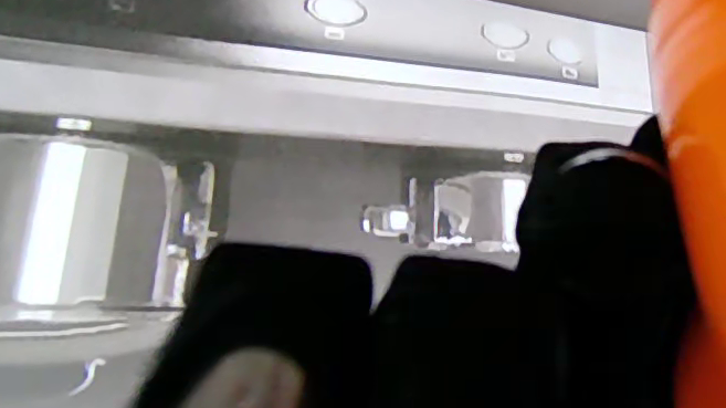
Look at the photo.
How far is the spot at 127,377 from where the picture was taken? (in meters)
0.301 metres.
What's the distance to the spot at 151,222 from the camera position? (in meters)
0.309 metres.
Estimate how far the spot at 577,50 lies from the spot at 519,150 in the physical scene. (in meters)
0.084 metres.
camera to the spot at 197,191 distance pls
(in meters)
0.316 metres.
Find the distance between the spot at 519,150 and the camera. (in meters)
0.340 metres.
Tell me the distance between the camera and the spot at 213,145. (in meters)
0.320 metres.
